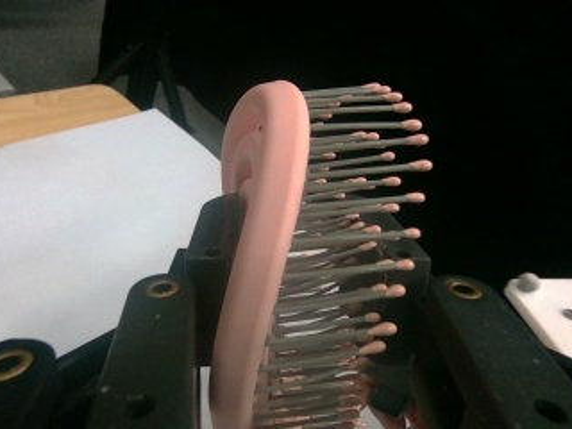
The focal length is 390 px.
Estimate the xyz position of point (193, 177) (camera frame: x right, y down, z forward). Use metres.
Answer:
(-0.105, -0.041, 0.433)

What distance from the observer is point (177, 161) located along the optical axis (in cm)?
44.0

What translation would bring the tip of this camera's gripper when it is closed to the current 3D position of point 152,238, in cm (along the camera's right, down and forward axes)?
(-12.3, 1.5, 23.5)

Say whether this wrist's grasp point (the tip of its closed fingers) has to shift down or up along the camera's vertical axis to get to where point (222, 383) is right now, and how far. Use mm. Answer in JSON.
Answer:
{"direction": "down", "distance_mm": 22}

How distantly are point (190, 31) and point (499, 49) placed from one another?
2.814 ft

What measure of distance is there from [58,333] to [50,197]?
134 millimetres

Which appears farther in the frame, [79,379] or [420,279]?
[420,279]

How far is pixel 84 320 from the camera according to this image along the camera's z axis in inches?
10.63

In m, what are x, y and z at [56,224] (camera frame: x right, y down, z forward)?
(-0.196, 0.008, 0.315)

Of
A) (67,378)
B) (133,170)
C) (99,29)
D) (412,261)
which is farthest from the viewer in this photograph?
(99,29)

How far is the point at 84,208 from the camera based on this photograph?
339mm

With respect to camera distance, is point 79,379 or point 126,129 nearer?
point 79,379

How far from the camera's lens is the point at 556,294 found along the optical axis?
5.86 inches

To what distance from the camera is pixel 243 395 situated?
0.067 meters

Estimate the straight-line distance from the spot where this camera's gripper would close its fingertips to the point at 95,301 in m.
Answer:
0.231

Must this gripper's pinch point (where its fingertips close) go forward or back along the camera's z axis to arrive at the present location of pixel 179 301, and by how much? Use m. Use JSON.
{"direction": "back", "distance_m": 0.045}

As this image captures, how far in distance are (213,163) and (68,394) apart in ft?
1.373

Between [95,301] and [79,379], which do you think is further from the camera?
[95,301]

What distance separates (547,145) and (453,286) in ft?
2.660

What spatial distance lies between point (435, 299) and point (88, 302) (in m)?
0.277

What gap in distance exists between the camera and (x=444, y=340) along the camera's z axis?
2.67 inches

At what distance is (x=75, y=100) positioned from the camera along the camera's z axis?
466 millimetres

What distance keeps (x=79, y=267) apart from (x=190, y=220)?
0.117m

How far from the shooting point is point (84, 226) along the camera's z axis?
0.325 metres

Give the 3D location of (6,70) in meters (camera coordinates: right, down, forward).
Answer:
(-1.034, -0.533, 1.343)

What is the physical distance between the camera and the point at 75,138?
39.5 centimetres

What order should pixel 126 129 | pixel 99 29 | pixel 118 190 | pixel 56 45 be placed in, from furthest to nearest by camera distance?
1. pixel 99 29
2. pixel 56 45
3. pixel 126 129
4. pixel 118 190
